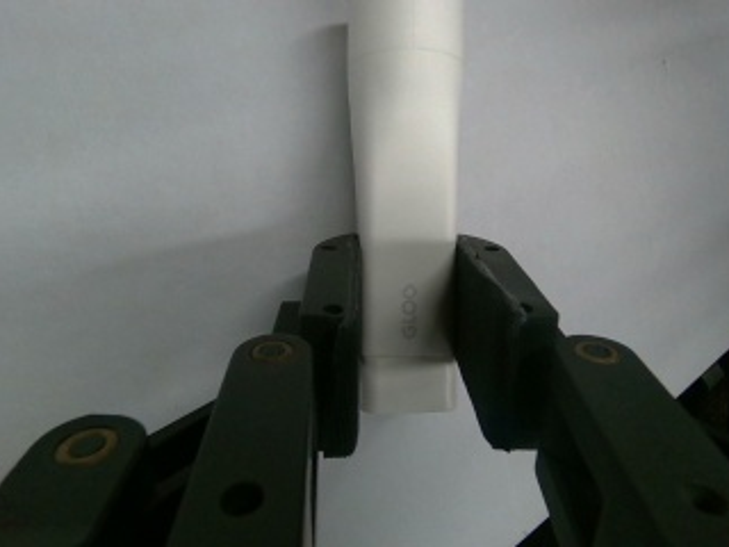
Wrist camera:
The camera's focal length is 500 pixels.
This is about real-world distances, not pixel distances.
The distance of the spot at pixel column 285, row 215 from the spot at pixel column 411, row 456 is about 7 cm.
The distance of the spot at pixel column 219, row 281 from the spot at pixel column 586, row 135 is about 13 cm.
The distance of the spot at pixel column 511, row 126 from the spot at pixel column 652, row 229 is about 8 cm.
The estimated depth of the spot at pixel column 46, row 105 from the camera is 9 cm.
